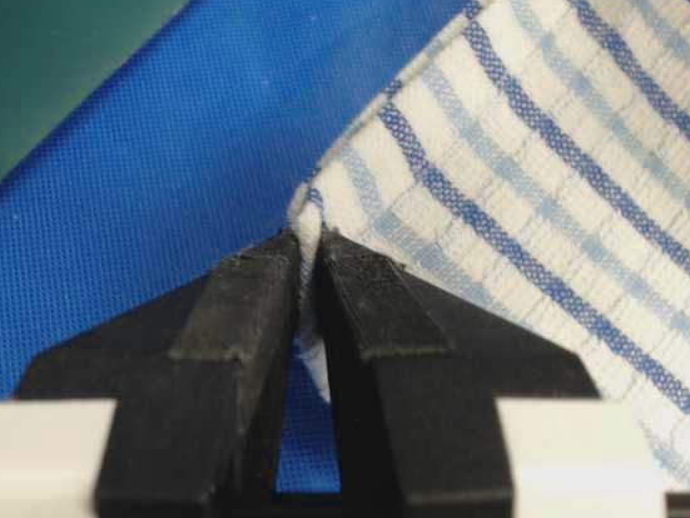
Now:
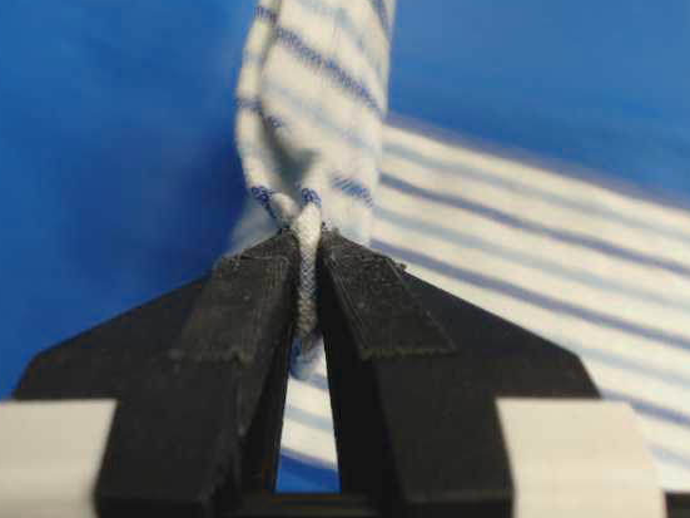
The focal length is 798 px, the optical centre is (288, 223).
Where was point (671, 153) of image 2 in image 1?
out of view
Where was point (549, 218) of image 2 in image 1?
out of view
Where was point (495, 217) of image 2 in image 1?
out of view
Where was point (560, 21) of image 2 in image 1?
out of view
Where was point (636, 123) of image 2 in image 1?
out of view
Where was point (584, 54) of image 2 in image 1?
out of view
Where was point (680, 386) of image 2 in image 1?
out of view
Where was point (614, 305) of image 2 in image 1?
out of view
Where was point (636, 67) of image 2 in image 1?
out of view
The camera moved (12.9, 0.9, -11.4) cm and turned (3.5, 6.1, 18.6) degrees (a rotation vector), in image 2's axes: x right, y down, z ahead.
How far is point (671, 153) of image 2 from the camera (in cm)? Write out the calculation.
Match in image 1: out of view, so can't triangulate
Depth by eye ≈ 30.8 cm
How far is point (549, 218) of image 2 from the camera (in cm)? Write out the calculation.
Match in image 1: out of view, so can't triangulate
Depth by eye ≈ 29.5 cm
